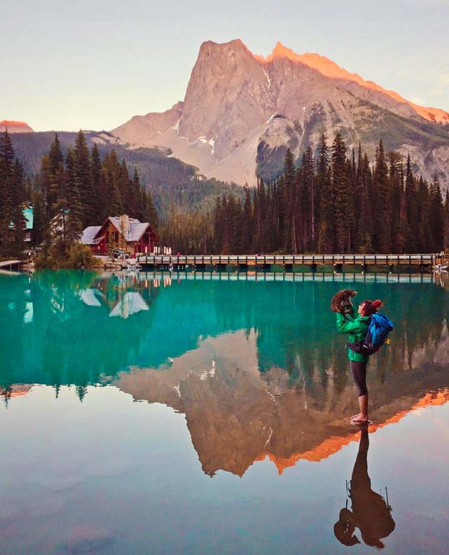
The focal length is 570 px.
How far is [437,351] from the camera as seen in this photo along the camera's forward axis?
17.8 meters

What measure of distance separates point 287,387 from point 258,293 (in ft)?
92.0

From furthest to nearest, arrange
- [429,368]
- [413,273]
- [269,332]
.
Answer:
1. [413,273]
2. [269,332]
3. [429,368]

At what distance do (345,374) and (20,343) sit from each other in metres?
11.5

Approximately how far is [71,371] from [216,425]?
6479mm

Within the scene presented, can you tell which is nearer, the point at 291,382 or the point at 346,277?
the point at 291,382

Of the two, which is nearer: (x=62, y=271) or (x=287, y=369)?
(x=287, y=369)

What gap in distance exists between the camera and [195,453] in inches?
352

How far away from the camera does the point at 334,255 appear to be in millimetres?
74000

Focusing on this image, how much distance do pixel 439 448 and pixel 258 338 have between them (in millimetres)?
12160

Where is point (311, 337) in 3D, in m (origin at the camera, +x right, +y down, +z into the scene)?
(3.18, 2.18, 20.95)

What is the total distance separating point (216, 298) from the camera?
3806 centimetres

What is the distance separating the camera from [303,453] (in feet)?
29.2

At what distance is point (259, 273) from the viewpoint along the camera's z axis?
7256 cm

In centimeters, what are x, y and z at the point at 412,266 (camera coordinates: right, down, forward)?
(2583, -154, 7900)

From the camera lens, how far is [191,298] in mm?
38031

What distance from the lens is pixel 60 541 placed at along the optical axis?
621 centimetres

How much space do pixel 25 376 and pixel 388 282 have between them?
136ft

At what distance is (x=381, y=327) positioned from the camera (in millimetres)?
9375

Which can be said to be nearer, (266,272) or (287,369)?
(287,369)

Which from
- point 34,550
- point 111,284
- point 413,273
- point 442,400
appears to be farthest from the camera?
point 413,273

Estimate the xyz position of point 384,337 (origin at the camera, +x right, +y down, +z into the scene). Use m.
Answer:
(2.62, 0.98, 9.43)

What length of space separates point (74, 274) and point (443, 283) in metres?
40.3
